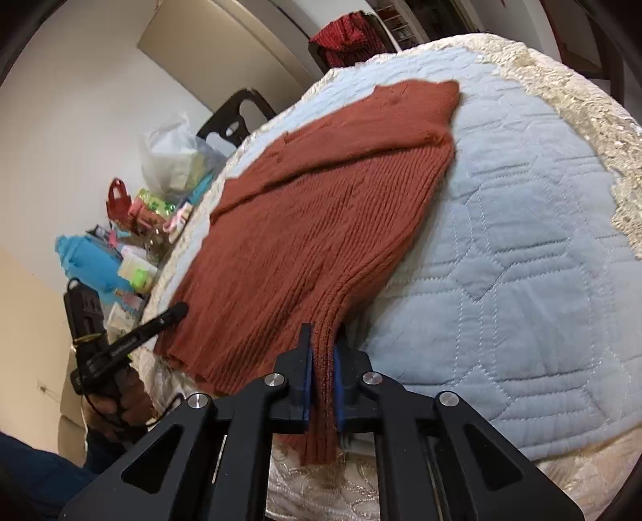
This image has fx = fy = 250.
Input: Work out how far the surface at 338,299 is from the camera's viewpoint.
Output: 4.7 inches
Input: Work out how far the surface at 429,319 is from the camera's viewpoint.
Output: 4.1 inches
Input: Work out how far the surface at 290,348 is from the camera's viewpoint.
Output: 5.4 inches
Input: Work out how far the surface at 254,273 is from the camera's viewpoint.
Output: 7.9 inches
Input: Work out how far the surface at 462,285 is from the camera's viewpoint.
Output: 4.0 inches
